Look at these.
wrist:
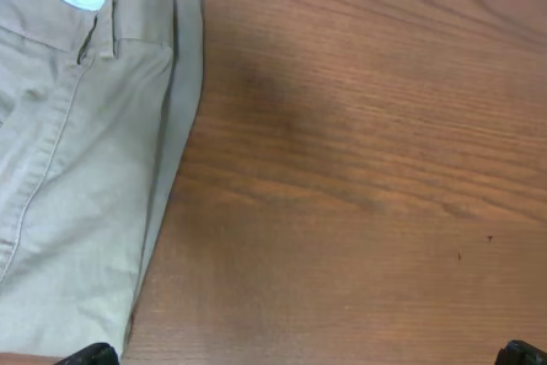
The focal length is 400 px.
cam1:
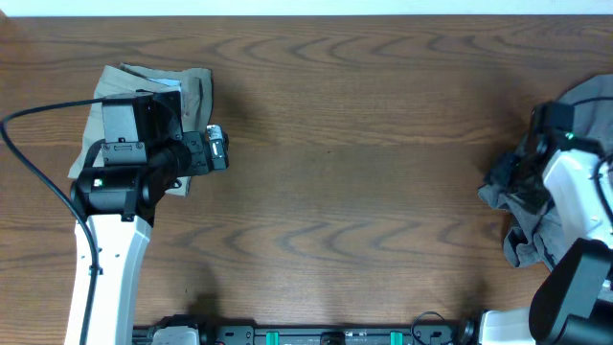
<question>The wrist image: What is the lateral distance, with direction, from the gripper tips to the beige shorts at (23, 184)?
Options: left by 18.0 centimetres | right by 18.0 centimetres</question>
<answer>left by 18.0 centimetres</answer>
